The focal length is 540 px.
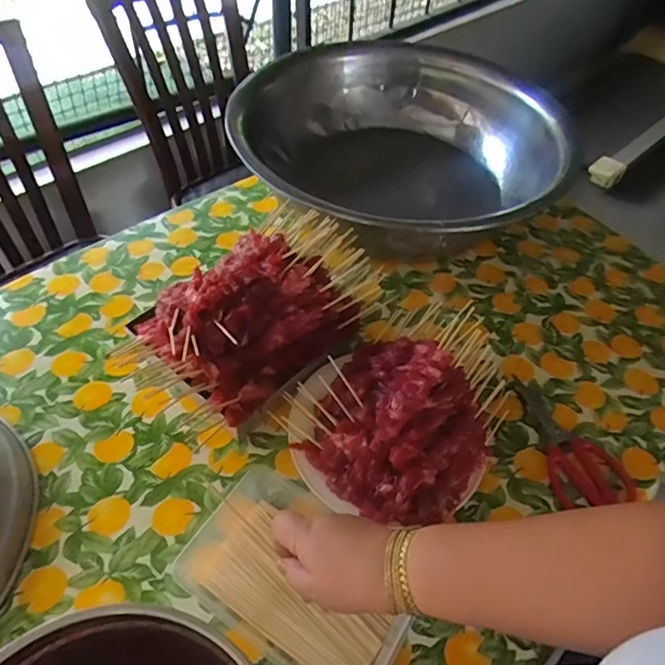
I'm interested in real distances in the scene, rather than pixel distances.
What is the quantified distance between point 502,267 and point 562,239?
17.1 centimetres

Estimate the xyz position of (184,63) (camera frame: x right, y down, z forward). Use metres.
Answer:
(-0.385, -0.701, 1.407)

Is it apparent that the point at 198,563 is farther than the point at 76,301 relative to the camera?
No

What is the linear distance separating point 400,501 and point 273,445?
18.5 cm

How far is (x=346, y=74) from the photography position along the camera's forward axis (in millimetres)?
1053

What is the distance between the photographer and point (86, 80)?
1.427m

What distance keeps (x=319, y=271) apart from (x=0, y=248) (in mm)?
925

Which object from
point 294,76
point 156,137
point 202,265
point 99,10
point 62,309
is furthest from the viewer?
point 156,137

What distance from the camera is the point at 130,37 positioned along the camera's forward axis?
1283 millimetres

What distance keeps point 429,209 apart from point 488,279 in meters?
0.195

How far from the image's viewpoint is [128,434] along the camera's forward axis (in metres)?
0.698

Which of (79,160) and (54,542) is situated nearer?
(54,542)

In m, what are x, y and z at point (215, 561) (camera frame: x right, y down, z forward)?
(-0.129, 0.252, 0.595)

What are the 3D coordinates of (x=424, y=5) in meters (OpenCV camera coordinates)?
(0.374, -1.336, 2.211)

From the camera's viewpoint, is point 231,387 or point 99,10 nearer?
point 231,387

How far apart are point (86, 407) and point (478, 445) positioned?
512 mm

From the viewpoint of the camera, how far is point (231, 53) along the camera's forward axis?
4.765 feet

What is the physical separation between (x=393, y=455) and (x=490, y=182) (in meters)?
0.719

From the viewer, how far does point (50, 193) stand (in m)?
1.286

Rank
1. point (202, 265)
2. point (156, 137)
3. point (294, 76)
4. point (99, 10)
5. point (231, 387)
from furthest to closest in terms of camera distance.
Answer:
point (156, 137) → point (99, 10) → point (294, 76) → point (202, 265) → point (231, 387)

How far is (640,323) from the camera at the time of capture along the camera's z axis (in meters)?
0.889

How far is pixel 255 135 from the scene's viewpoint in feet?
3.418

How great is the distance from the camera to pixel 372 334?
0.830 m
